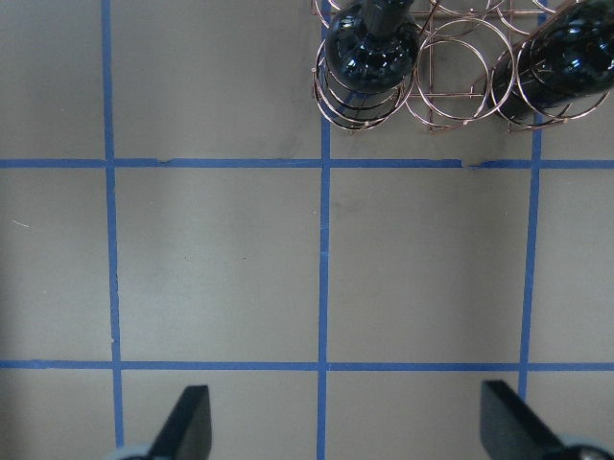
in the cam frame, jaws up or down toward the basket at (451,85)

up

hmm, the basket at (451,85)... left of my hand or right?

right

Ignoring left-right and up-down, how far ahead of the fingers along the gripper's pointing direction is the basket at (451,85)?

14.2 inches

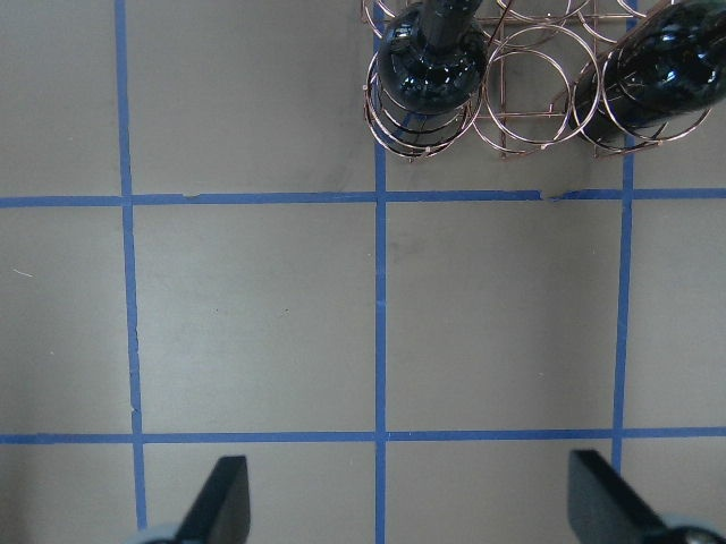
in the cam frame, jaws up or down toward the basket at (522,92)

up

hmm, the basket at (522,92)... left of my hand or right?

right

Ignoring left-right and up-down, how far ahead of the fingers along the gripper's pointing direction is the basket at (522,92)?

14.4 inches

